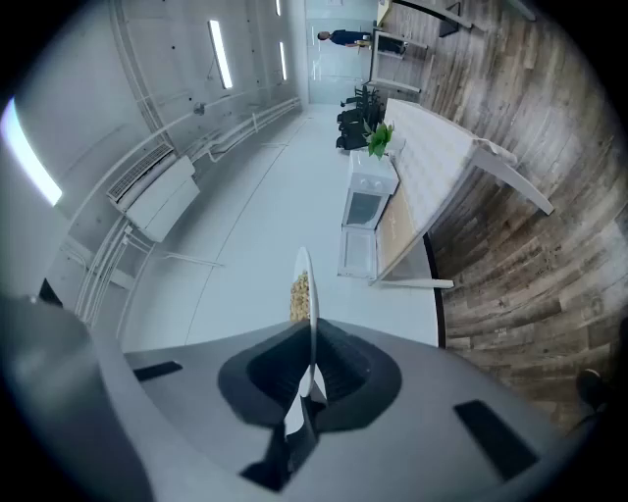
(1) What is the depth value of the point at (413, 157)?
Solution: ~0.51 metres
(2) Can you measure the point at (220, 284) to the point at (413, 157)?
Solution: ~1.57 metres
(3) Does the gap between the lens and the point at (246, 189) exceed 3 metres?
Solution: Nope
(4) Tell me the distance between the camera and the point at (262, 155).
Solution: ~2.39 metres
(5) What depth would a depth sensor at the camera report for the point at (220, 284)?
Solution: ~1.15 metres
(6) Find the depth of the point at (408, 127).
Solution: ~0.52 metres
